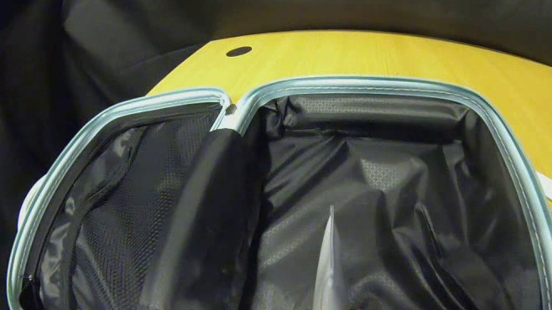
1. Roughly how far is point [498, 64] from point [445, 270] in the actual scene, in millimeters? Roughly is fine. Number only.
562
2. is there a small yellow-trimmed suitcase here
no
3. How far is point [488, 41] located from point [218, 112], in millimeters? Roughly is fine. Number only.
667
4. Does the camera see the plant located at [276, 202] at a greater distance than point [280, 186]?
not in the image
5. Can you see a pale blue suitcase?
yes
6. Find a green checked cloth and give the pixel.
can't see any green checked cloth
